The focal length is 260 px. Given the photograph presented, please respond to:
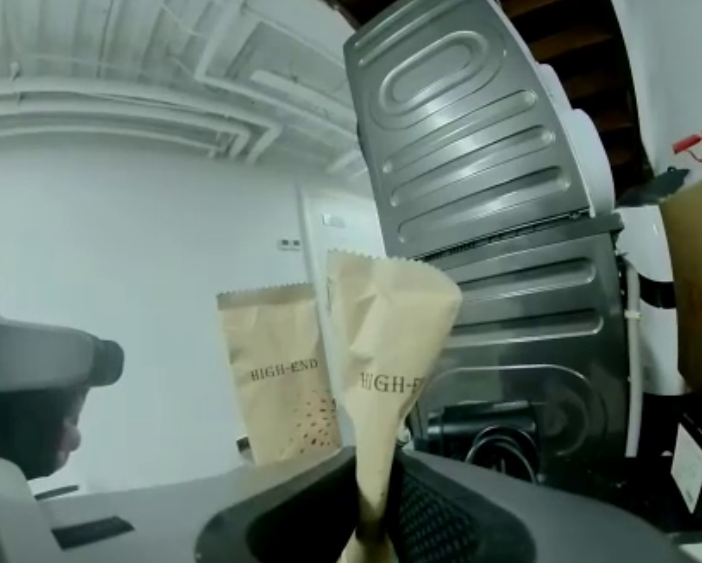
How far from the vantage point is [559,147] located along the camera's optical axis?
378 millimetres

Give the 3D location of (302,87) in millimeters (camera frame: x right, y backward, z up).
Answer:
(-334, -1548, 1284)

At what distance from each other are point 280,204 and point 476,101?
1963mm

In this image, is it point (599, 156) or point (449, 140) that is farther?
point (449, 140)

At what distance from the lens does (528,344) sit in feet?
1.409

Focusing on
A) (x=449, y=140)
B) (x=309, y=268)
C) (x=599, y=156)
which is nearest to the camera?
(x=599, y=156)

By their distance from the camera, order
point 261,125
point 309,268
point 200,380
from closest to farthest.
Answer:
point 200,380 < point 261,125 < point 309,268

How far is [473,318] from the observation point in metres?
0.511

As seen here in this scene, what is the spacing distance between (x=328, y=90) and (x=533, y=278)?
6.992ft

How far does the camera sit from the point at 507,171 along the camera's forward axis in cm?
45.2

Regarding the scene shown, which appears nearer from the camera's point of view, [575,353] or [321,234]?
[575,353]

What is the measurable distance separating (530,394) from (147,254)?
199.8 centimetres

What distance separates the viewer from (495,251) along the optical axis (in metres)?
0.476

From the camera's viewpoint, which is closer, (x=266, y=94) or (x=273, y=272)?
(x=266, y=94)

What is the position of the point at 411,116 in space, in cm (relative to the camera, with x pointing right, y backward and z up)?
(14.2, -59.8, 41.7)

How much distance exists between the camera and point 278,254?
2.108 m

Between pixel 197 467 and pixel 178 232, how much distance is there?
1.552 metres

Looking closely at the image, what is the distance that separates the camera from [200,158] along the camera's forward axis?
71.49 inches

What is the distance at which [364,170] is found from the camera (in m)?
2.713

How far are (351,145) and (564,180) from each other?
225.1 cm

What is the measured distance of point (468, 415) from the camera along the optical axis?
0.237 meters

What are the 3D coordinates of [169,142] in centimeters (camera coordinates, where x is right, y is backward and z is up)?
(-134.5, -167.1, 105.5)

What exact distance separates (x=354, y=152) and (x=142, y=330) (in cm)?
223.5
